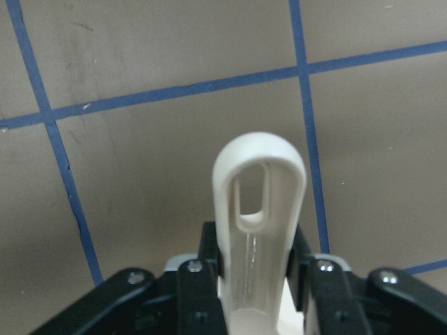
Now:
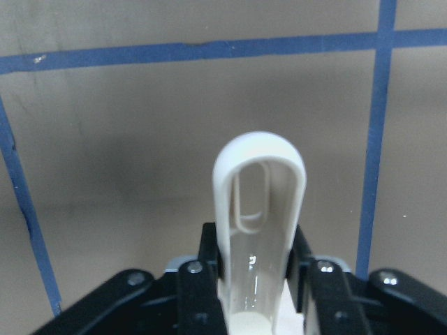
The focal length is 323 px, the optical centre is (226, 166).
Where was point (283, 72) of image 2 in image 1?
[244, 96]
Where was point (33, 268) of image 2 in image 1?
[82, 258]
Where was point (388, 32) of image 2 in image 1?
[304, 65]
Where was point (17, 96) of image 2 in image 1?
[71, 132]
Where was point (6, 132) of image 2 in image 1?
[63, 157]
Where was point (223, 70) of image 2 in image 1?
[205, 100]
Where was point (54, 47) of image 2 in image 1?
[95, 98]
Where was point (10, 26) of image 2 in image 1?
[66, 88]
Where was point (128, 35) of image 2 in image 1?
[143, 85]
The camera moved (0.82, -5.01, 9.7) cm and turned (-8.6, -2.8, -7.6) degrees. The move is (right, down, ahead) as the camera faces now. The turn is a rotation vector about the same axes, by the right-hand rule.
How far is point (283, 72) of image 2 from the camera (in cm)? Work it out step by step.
Match in image 1: (244, 96)
Lens distortion: small
Corrected for the turn = (244, 96) rotated by (8.6, 2.8, 7.6) degrees = (274, 47)
Parallax in y = 47 − 72 = -25 px
Pixels from centre = 47 − 166 = -119 px
Depth = (focal length × move down − pixels from centre × move ahead) ÷ parallax = (323 × (-5.01) − (-119) × 9.7) ÷ (-25) = (-1618.23 − (-1154.3)) ÷ (-25) = -463.93 ÷ (-25) = 18.6 cm
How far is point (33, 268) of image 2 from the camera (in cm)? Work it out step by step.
Match in image 1: (82, 258)
Lens distortion: small
Corrected for the turn = (82, 258) rotated by (8.6, 2.8, 7.6) degrees = (97, 188)
Parallax in y = 188 − 268 = -80 px
Pixels from centre = 188 − 166 = 22 px
Depth = (focal length × move down − pixels from centre × move ahead) ÷ parallax = (323 × (-5.01) − 22 × 9.7) ÷ (-80) = (-1618.23 − 213.4) ÷ (-80) = -1831.63 ÷ (-80) = 22.9 cm
